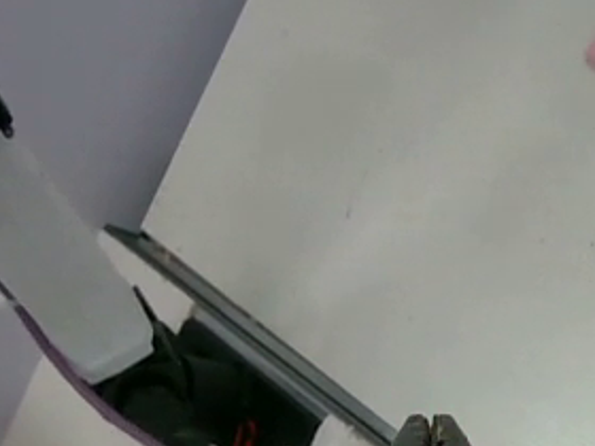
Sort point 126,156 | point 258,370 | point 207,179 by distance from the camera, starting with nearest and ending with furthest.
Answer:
point 258,370
point 207,179
point 126,156

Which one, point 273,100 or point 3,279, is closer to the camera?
point 3,279

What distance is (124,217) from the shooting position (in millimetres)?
917

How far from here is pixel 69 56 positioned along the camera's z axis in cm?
82.9

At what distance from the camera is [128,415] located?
59.8 cm

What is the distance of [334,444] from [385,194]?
19.3 centimetres

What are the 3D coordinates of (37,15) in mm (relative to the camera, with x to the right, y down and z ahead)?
(-224, -179, 801)

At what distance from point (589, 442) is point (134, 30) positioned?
594mm

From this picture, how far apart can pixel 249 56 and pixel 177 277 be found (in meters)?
0.22

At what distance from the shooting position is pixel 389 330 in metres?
0.60

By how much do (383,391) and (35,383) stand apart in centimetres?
47.0

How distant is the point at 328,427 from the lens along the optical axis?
0.60 m

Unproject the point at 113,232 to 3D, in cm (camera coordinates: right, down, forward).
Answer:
(-18.3, 1.2, 89.7)

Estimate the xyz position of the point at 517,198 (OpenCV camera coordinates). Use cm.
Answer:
(14.8, -1.7, 55.5)

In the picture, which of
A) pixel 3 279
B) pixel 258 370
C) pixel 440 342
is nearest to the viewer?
pixel 3 279

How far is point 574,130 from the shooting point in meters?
0.54

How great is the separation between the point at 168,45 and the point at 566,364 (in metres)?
0.55

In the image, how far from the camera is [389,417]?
57.8 cm

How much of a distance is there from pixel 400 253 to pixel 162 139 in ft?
1.24

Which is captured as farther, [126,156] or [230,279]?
[126,156]

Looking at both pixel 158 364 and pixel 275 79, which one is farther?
pixel 275 79

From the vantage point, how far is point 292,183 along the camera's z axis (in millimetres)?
730

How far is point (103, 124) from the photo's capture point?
869 millimetres
